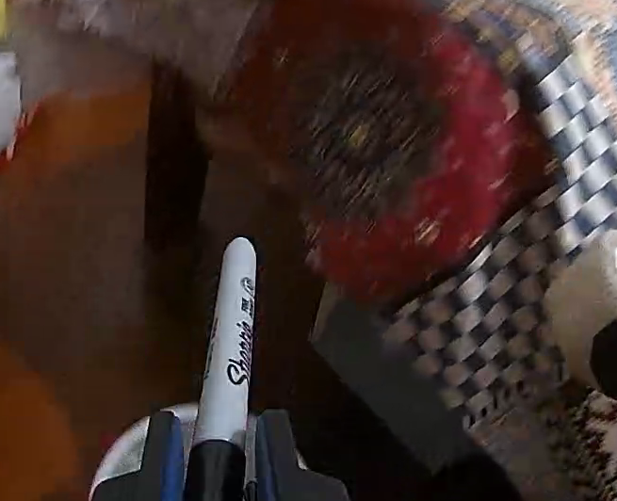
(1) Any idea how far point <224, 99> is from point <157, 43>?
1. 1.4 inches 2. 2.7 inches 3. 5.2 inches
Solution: 2. 2.7 inches
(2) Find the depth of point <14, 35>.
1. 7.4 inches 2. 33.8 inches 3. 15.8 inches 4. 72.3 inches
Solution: 3. 15.8 inches
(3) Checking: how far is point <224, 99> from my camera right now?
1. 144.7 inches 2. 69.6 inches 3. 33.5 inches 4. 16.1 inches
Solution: 4. 16.1 inches
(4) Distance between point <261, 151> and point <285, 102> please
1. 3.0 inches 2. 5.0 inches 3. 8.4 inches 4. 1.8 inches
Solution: 4. 1.8 inches
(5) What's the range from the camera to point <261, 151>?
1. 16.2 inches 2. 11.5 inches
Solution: 1. 16.2 inches
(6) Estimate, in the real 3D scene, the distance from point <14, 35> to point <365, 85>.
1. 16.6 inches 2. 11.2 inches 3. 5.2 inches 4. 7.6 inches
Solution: 2. 11.2 inches
